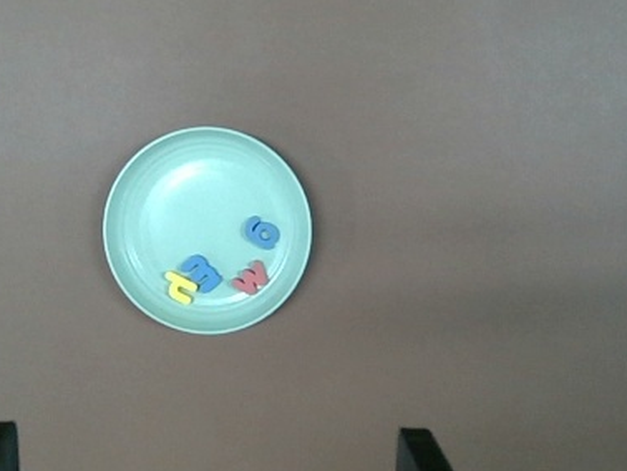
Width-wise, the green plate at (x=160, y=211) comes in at 7.9 in.
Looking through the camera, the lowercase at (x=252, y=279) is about 24.9 in away.
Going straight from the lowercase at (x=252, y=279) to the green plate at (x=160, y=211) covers 4.5 in.
